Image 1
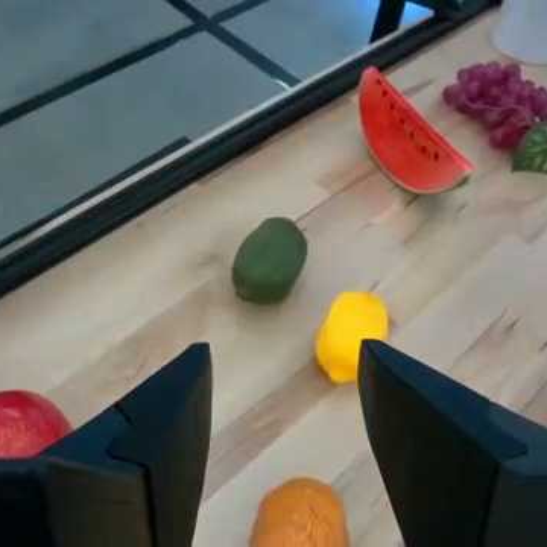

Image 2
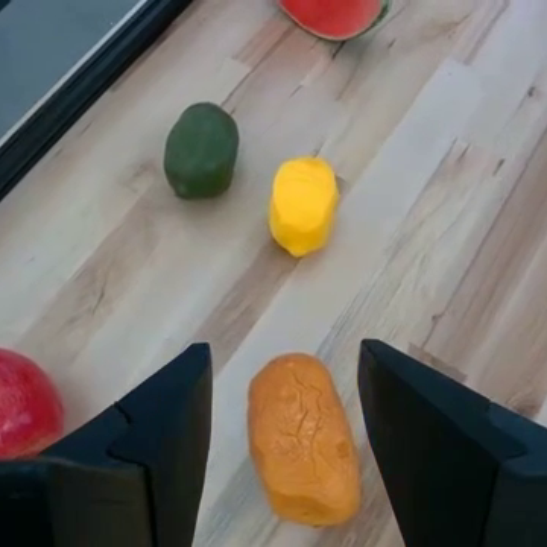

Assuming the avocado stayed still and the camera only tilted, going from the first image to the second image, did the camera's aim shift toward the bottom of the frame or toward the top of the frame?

toward the bottom of the frame

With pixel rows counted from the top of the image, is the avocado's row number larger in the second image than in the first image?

no

